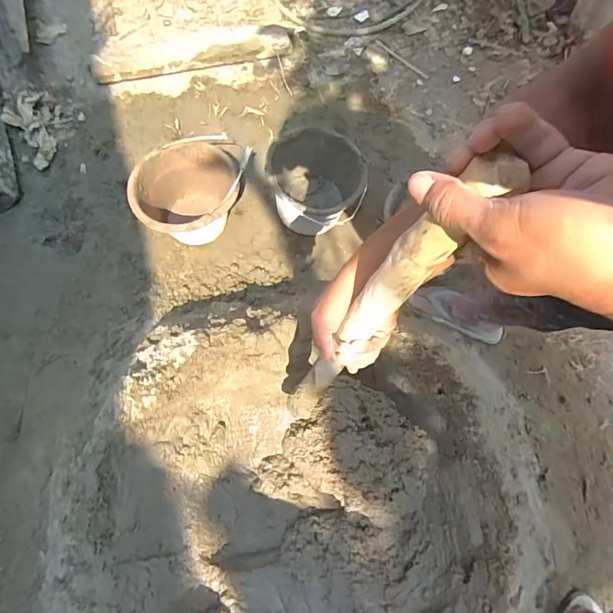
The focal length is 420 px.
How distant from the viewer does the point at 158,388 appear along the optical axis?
88.9 centimetres

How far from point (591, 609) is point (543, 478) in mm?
282

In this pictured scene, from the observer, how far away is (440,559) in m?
0.84

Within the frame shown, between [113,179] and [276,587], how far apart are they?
131.8cm

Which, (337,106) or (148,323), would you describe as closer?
(148,323)

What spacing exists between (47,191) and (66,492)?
1053 mm

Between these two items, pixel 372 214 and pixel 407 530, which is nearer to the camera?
pixel 407 530

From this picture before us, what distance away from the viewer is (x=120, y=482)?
86.7 cm

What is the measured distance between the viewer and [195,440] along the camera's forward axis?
97.7 cm

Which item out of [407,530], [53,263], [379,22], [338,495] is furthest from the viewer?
[379,22]

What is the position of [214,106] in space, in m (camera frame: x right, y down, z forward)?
(-0.345, -0.751, 1.590)

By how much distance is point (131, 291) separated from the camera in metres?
1.30

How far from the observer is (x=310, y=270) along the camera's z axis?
1281 mm

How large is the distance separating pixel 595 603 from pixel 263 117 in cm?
169.1

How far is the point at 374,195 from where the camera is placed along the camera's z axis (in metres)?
1.31

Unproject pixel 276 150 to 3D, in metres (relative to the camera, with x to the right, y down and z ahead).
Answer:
(-0.086, -0.455, 1.235)

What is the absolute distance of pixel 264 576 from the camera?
895 millimetres

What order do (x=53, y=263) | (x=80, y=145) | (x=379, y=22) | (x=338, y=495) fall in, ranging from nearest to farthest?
(x=338, y=495)
(x=53, y=263)
(x=80, y=145)
(x=379, y=22)

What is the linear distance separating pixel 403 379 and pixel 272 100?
3.868ft

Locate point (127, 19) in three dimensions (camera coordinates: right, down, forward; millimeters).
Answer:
(-798, -1280, 1888)

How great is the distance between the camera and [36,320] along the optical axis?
1.25 metres

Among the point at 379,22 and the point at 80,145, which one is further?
the point at 379,22

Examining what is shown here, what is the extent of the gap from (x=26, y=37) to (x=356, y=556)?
2.04 m
